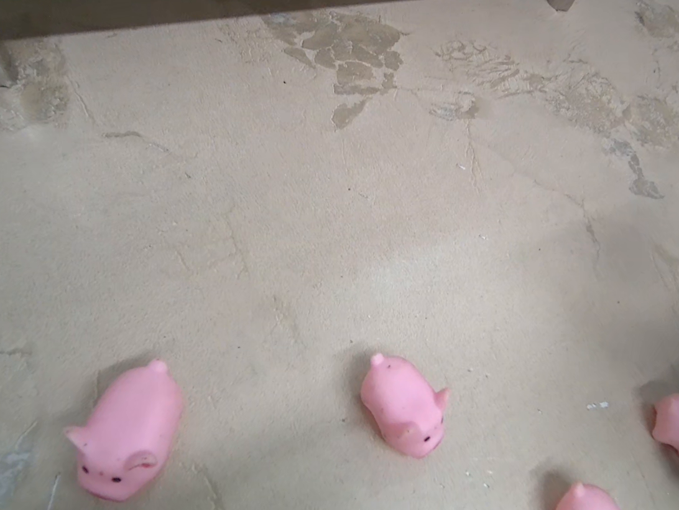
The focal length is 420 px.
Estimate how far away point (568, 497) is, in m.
0.200
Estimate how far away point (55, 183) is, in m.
0.210
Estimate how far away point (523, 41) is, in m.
0.372
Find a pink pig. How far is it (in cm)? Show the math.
Pixel: (125, 436)
Endpoints: (98, 399), (163, 464)
Size in pixels = √((163 − 98)² + (464 − 399)²) = 92 px
Real size ≈ 3.3 cm
Depth = focal length × real size ÷ size in pixels = 420 × 3.3 ÷ 92 = 15.1 cm
